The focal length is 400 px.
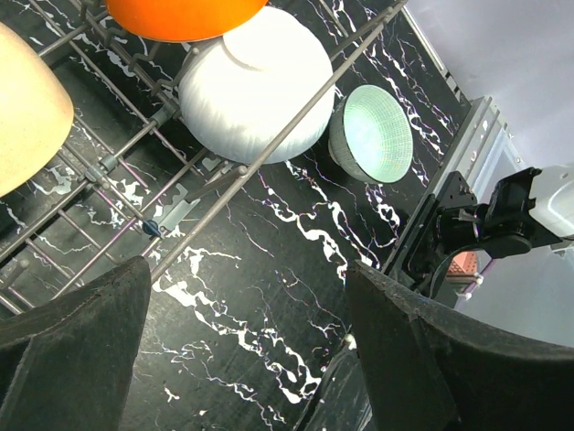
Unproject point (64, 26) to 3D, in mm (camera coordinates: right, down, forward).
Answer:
(-186, -158, 313)

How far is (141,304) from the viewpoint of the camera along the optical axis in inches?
5.26

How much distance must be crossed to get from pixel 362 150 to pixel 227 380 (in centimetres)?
29.2

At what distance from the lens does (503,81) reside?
2.244 ft

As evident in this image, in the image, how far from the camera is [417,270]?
1.734 feet

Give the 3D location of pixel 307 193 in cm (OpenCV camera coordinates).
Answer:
(2.2, -2.4, 44.6)

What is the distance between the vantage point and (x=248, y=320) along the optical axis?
0.38 meters

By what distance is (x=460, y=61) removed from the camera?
692mm

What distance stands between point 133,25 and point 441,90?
1.718 feet

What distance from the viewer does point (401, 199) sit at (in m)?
0.54

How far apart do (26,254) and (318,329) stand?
0.951ft

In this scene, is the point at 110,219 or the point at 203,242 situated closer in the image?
the point at 110,219

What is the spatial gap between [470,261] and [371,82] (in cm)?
30.0

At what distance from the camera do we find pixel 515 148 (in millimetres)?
758

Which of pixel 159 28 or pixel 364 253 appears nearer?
pixel 159 28

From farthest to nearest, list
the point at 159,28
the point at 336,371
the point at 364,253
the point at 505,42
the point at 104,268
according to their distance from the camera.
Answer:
the point at 505,42 > the point at 364,253 > the point at 336,371 > the point at 104,268 > the point at 159,28

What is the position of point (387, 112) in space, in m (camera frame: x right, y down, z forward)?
(0.116, -0.121, 0.475)

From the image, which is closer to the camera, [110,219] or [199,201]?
[110,219]

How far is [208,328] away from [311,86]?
225mm

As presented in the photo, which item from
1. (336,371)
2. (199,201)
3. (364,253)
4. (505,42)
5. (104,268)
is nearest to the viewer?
(104,268)

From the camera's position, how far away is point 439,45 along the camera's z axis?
2.199 feet

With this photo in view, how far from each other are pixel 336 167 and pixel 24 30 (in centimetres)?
33.7

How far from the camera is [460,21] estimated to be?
644mm
